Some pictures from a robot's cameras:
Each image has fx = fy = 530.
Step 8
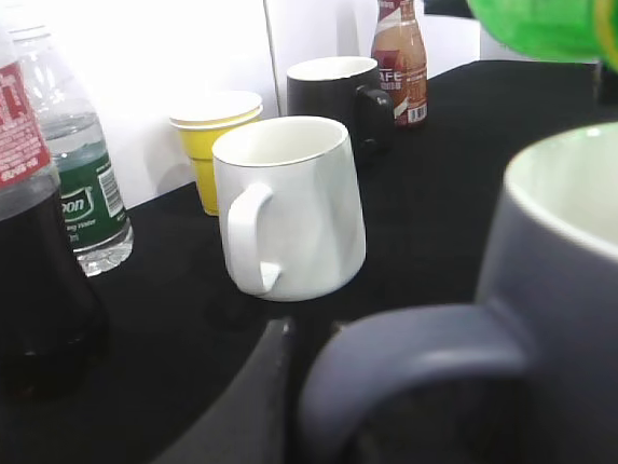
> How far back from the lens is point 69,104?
32 centimeters
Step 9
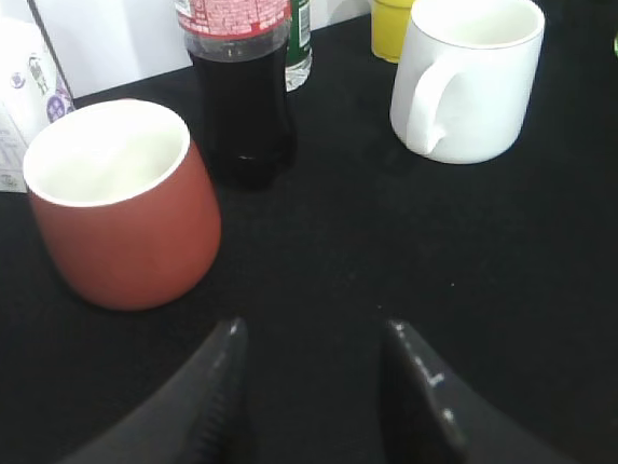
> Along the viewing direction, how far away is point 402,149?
37 centimeters
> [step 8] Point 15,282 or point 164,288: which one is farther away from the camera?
Point 164,288
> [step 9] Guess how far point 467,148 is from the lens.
35 centimeters
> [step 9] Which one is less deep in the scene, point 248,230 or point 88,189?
Point 88,189
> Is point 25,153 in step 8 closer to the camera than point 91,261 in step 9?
Yes
